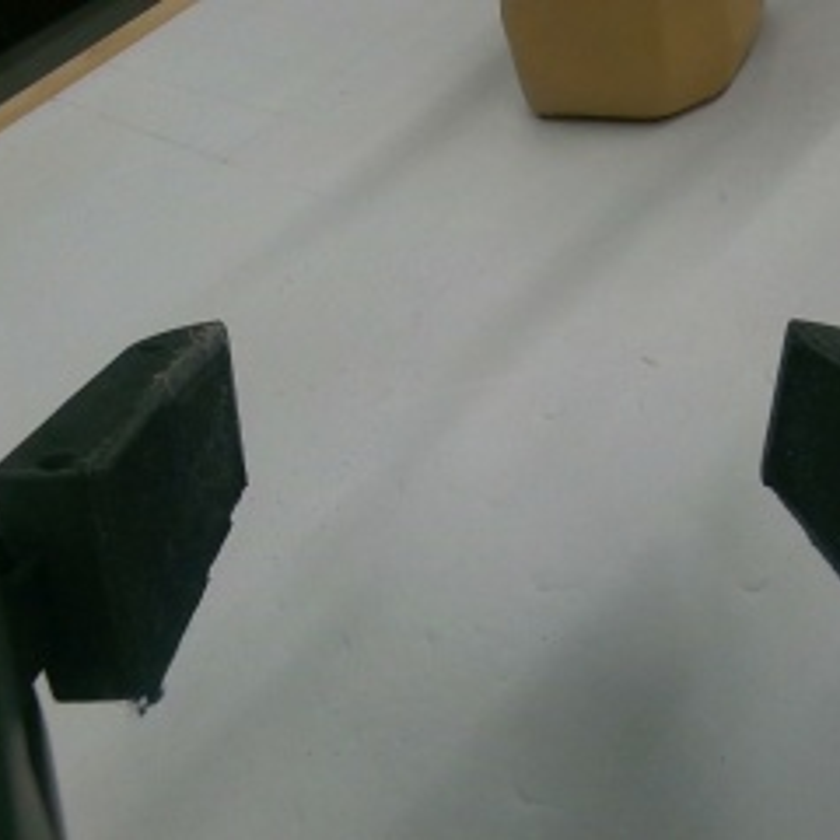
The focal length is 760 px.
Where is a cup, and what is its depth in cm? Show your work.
Location: (631, 54)
Edges: (516, 61), (743, 61)
Size in the image = 743 - 516 = 227 px
Real size ~ 6.4 cm
Distance from the camera = focal length * real size / size in the image = 760 * 6.4 / 227 = 21.4 cm
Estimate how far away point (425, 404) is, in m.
0.177
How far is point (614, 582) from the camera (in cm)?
13.8
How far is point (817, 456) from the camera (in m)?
0.098
